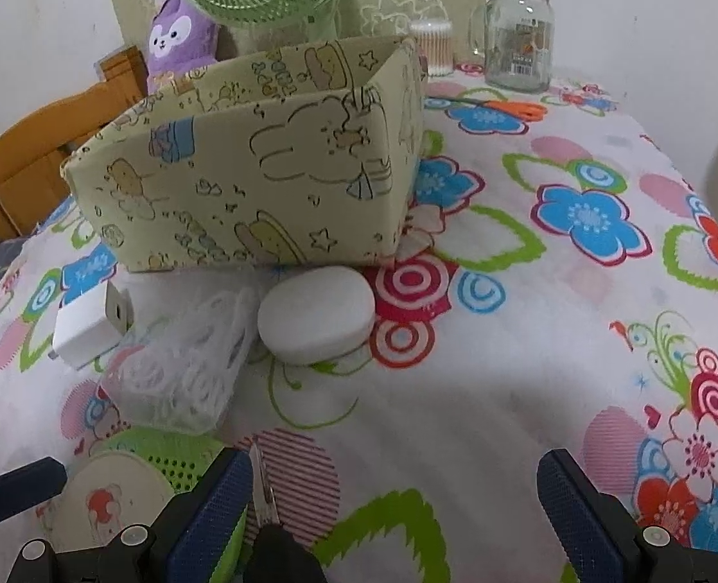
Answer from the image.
[INFO] pixel (309, 200) distance from viewpoint (mm): 183
[INFO] the flowered tablecloth located at (525, 356) camera distance (mm): 163
[INFO] camera range to the black-headed metal key located at (280, 566) (mm): 113
